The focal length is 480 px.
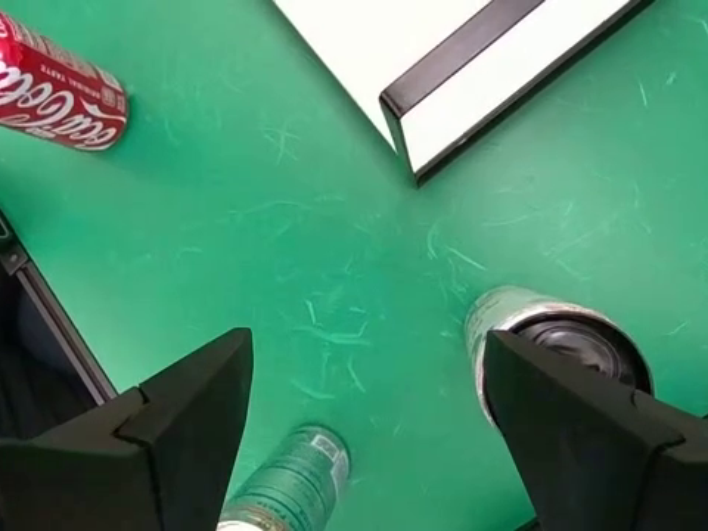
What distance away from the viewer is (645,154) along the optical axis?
1.021 feet

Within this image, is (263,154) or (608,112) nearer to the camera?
(608,112)

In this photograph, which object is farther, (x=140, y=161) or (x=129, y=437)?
(x=140, y=161)

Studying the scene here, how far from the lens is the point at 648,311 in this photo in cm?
31.2

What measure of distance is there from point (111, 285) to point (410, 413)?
0.257 m

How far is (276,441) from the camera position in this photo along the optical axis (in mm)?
356

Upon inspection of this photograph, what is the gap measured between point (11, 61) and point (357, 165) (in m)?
0.221

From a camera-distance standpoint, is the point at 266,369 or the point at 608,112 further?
the point at 266,369

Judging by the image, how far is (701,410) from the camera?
307 mm

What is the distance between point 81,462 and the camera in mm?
43

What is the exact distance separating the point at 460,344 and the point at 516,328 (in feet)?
0.543

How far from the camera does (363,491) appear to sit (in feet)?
1.130

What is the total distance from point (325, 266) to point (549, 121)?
0.179m

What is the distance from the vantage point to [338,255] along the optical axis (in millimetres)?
347

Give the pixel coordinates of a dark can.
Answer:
(558, 347)

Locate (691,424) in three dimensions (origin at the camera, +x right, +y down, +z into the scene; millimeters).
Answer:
(46, 22, 67)

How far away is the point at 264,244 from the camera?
357 mm

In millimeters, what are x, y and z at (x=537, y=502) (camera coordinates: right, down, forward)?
(33, 43, 87)
